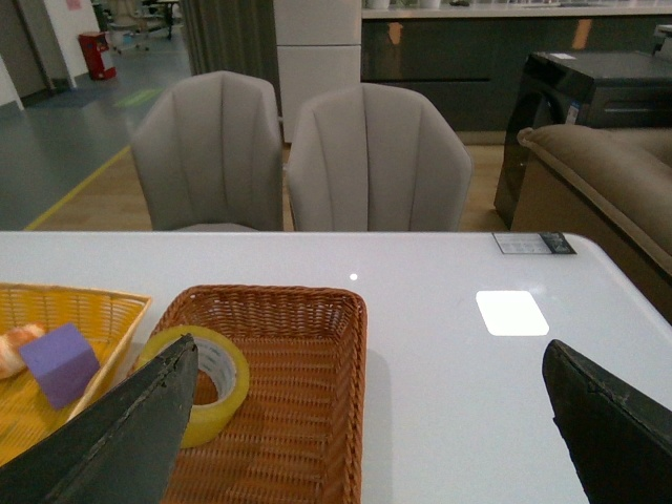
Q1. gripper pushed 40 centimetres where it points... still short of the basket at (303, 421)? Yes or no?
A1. no

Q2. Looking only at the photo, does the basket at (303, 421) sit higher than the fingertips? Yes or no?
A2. no

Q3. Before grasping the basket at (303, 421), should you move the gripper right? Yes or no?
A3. no

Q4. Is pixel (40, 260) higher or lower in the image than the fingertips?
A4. higher

